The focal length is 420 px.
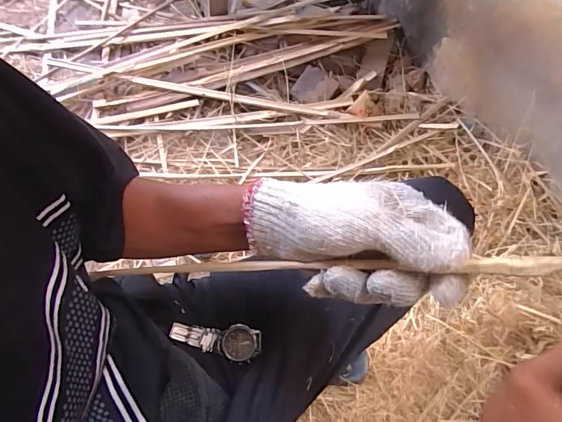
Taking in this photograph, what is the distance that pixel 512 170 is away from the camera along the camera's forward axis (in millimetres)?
960

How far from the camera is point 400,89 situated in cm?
114.2

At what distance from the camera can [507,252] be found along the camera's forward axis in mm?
854

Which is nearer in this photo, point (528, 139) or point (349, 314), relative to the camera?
point (349, 314)

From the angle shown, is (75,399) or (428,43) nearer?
(75,399)

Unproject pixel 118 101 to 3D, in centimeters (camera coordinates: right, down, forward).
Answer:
(-39.8, -27.0, 103.0)

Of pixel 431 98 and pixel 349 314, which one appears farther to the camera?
pixel 431 98

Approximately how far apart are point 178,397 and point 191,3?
1.171m

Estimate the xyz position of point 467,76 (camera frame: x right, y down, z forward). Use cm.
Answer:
(46.7, -33.6, 104.8)

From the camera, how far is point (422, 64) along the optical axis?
115.1cm

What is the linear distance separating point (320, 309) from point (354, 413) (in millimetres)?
377

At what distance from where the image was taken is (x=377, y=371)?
0.751 metres

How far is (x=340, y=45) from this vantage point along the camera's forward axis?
1136 millimetres

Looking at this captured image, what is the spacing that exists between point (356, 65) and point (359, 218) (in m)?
1.005

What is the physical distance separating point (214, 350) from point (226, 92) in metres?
0.738

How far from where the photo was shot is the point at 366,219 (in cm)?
24.7

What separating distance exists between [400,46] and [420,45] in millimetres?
69

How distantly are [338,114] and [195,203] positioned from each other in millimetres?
778

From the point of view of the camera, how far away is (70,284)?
308mm

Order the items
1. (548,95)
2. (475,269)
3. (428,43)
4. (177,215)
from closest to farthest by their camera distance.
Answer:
1. (475,269)
2. (177,215)
3. (548,95)
4. (428,43)

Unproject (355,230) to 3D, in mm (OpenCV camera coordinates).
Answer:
(44, 12, 249)

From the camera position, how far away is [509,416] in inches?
8.54

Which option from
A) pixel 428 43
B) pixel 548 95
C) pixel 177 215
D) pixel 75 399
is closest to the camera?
pixel 75 399
